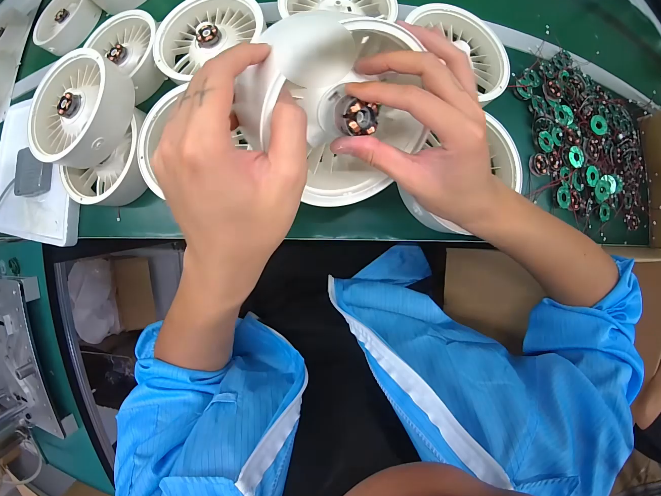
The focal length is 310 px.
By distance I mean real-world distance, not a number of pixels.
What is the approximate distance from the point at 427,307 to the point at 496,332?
13.0 cm

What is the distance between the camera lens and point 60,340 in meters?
0.37

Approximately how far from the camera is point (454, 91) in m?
0.17

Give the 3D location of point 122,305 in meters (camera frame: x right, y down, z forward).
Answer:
(-0.700, 0.202, 0.867)

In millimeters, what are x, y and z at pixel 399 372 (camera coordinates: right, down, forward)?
(56, 96, 225)

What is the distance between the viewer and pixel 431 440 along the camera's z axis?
17.7 centimetres

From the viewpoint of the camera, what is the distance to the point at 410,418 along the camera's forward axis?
7.66 inches

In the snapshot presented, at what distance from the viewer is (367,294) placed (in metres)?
0.37

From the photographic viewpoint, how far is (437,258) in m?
0.54

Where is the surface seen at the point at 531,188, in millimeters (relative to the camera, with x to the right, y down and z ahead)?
(285, -81, 364)

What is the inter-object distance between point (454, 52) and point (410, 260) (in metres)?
0.35

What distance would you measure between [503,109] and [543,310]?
26.4 cm

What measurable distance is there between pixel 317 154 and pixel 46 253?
1.600ft

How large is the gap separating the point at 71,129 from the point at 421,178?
0.37 meters

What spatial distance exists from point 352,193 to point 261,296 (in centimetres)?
34.2

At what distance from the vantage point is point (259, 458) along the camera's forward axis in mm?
177

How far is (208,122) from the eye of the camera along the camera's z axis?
5.00 inches

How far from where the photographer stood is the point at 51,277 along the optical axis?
0.37 meters
